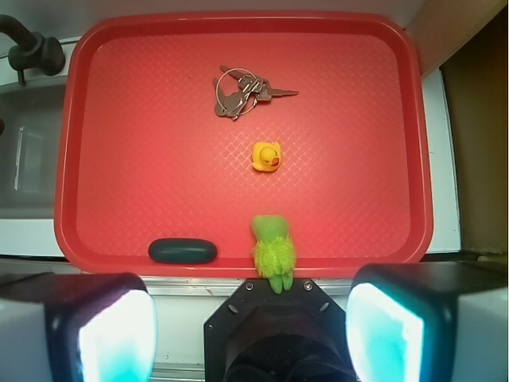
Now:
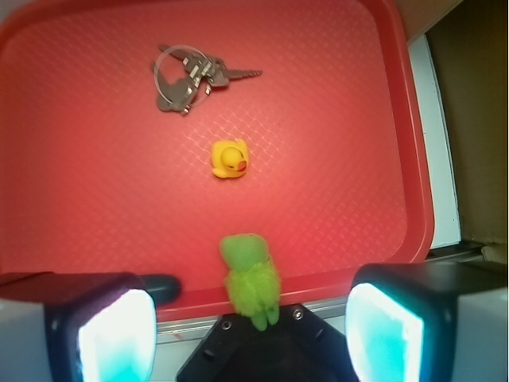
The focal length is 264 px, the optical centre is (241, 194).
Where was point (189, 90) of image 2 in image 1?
[241, 101]
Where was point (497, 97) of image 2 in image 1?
[494, 125]
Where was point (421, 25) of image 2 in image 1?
[434, 61]
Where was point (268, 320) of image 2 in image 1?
[283, 285]
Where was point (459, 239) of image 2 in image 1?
[459, 248]
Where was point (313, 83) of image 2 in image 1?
[339, 104]
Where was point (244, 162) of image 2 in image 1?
[277, 159]
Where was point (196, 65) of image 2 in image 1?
[248, 83]
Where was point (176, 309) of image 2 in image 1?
[212, 268]
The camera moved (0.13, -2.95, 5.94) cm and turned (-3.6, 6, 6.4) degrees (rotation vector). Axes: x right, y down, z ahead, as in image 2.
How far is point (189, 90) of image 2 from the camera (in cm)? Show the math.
Same point in image 1: (241, 101)
Lens distortion: small
With the camera's turn undone = (241, 101) rotated by (3.6, -6, -6.4) degrees = (201, 83)
Parallax in x = 201 - 189 = 12 px
Pixels from centre = 201 - 241 = -40 px
Depth = (focal length * move right - pixels from centre * move ahead) / parallax = (264 * 0.13 - (-40) * 5.94) / 12 = (34.32 - (-237.6)) / 12 = 271.92 / 12 = 22.7 cm
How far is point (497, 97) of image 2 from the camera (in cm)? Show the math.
Same point in image 1: (494, 125)
Lens distortion: too large to triangulate
Estimated depth ~ 19.5 cm
